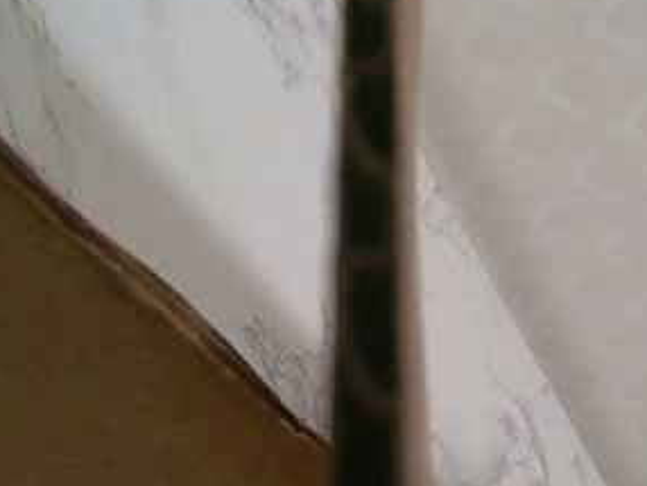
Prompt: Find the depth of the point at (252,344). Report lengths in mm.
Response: about 329 mm

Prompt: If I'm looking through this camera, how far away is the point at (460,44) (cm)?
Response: about 44.9 cm

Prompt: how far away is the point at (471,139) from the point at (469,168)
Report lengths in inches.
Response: about 0.8 in

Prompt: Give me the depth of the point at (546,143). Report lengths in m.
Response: about 0.480 m

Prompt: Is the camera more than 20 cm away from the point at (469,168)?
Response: yes

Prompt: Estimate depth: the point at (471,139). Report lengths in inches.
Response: about 19.4 in

